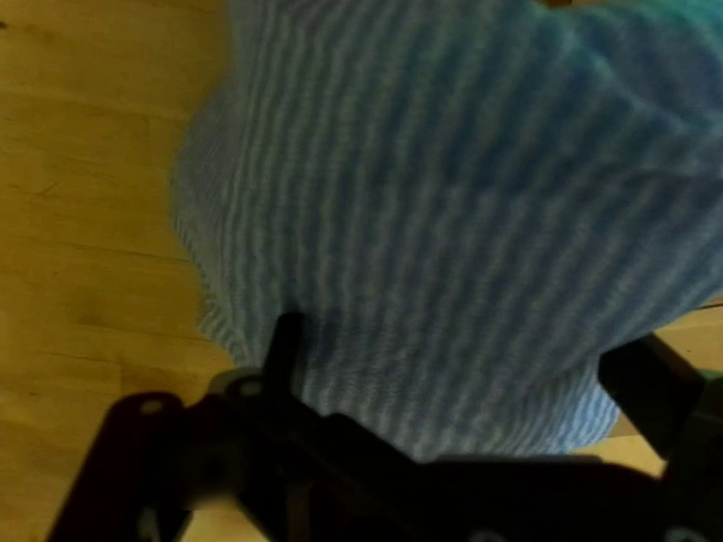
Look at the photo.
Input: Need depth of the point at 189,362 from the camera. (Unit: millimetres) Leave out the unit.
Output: 302
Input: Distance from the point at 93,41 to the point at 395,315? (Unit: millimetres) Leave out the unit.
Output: 182
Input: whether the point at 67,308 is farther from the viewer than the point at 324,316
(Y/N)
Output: Y
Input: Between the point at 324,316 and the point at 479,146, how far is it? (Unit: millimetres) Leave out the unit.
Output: 62
